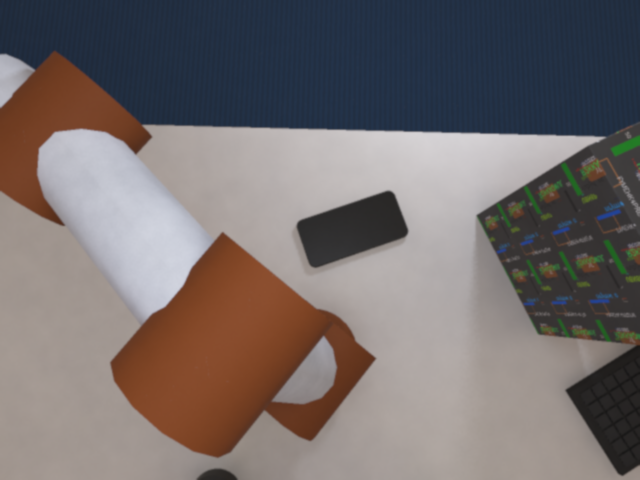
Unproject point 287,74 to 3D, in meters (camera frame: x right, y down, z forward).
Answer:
(-0.106, -0.539, 1.489)

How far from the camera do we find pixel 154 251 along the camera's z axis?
0.288 meters

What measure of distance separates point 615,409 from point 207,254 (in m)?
0.642

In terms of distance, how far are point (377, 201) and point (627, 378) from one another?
1.419ft

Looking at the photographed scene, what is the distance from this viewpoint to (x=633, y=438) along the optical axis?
63.2 cm

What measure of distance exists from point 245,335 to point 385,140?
529mm

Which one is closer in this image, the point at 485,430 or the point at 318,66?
the point at 485,430

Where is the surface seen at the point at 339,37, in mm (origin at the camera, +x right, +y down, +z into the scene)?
(64, -669, 1509)

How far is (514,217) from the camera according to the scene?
1.928ft

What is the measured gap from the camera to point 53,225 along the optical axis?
69.8 centimetres

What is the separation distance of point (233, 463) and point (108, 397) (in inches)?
8.02

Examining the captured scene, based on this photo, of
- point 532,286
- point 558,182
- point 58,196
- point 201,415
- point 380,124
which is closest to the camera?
point 201,415

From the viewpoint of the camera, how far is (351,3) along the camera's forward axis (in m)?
1.528

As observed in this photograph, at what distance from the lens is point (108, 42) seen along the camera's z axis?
4.949ft

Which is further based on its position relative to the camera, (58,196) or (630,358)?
(630,358)

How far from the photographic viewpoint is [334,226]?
689 millimetres

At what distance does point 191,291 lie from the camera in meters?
0.266

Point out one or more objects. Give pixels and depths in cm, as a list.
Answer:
- phone [352,229]: 68.8 cm
